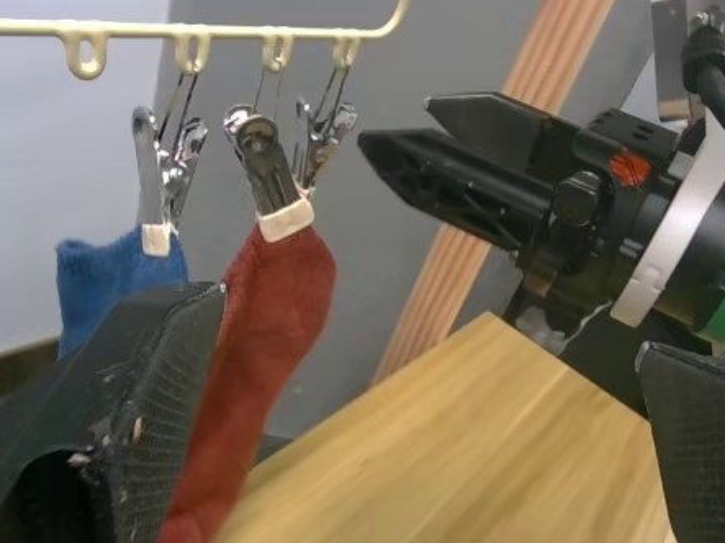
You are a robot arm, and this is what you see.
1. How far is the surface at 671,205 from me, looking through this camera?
186 mm.
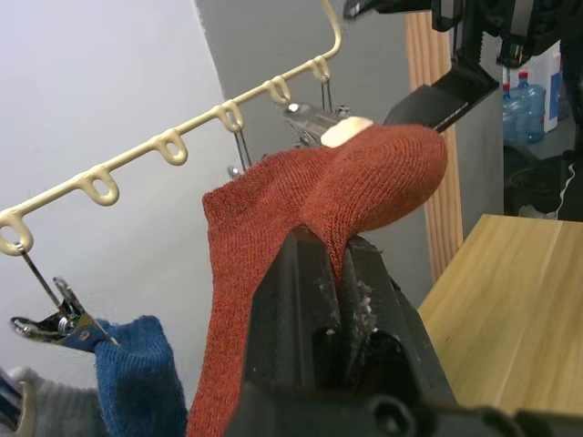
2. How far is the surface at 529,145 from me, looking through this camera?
1027 mm.
